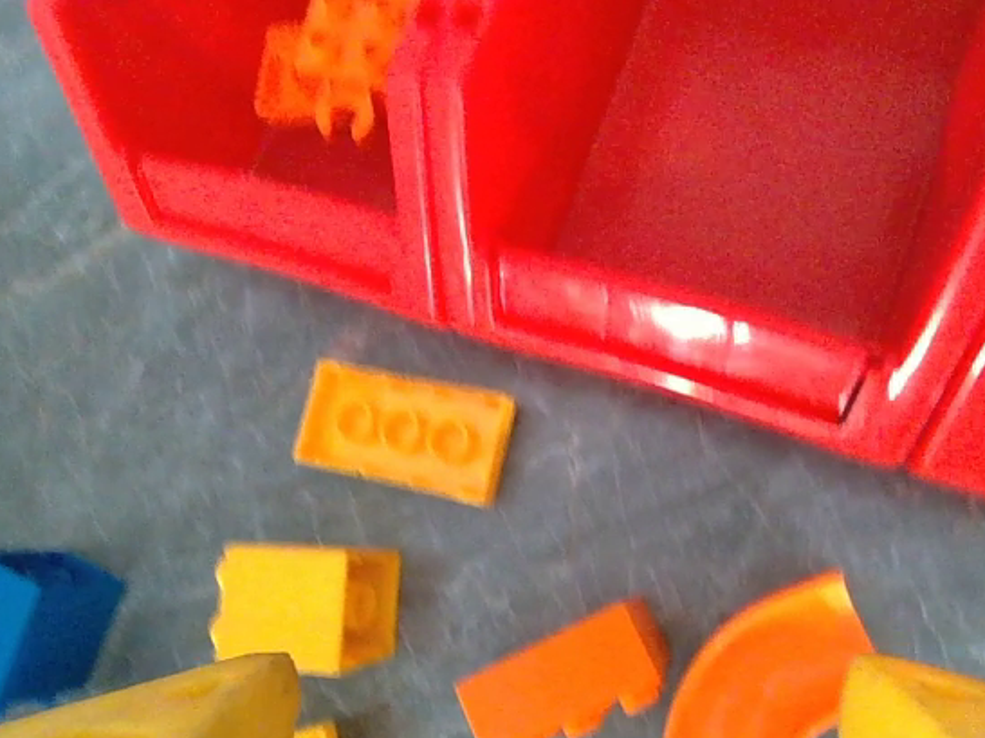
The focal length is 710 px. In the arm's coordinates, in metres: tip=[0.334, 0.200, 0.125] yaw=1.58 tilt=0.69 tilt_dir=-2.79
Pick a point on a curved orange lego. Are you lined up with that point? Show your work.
Curved orange lego: at (735, 701)
Spot straight below the gripper: (674, 621)
Gap right in the image ≈ 0.017 m
Gap up in the image ≈ -0.017 m
Image right, in the arm's axes = (cos(yaw), sin(yaw)) = (cos(1.58), sin(1.58)) = (-0.009, 1.000)
Image up, in the arm's axes = (-sin(yaw), cos(yaw)) = (-1.000, -0.009)
Move = gap right × image right + gap up × image up = 0.017 × (-0.009, 1.000) + (-0.017) × (-1.000, -0.009) = (0.017, 0.017) m
Goal = tip + move = (0.334, 0.200) + (0.017, 0.017) = (0.351, 0.217) m
Length of the move = √(0.017² + 0.017²) = 0.024 m
Lined up (within 0.02 m)? 0.024 ≥ 0.02, so no
